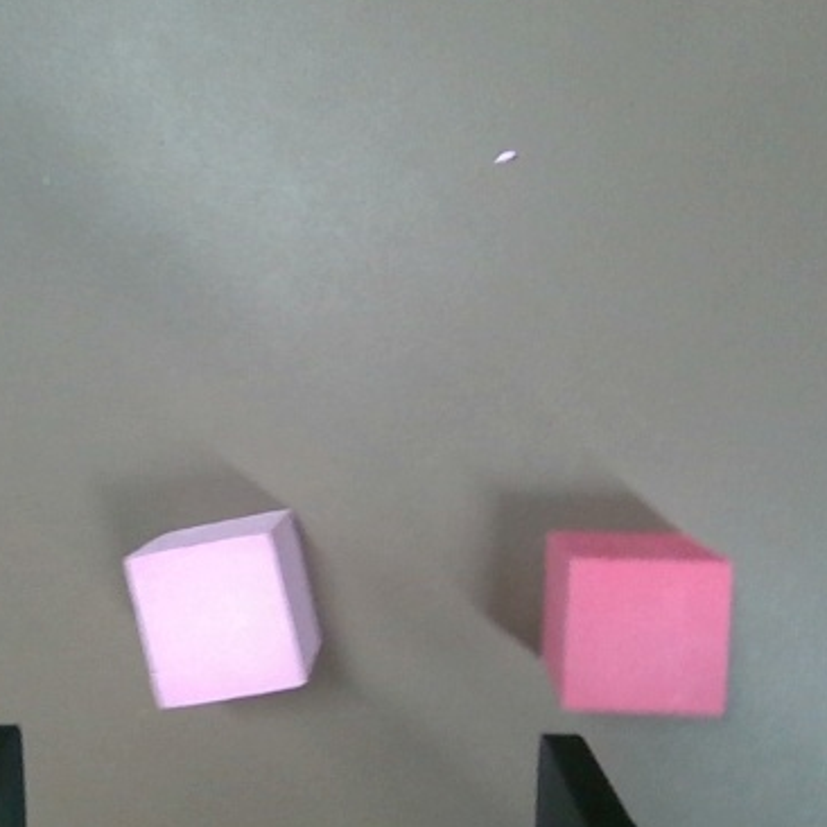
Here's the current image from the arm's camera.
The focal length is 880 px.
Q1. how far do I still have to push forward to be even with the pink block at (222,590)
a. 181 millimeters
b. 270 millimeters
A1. a

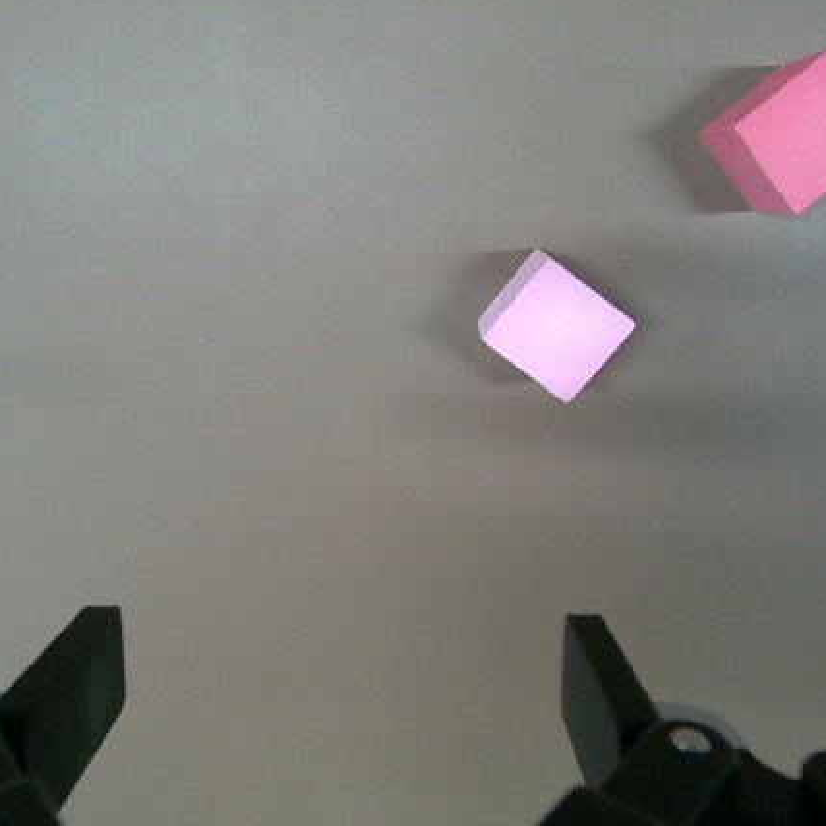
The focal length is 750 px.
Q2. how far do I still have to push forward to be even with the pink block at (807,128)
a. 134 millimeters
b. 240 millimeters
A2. b

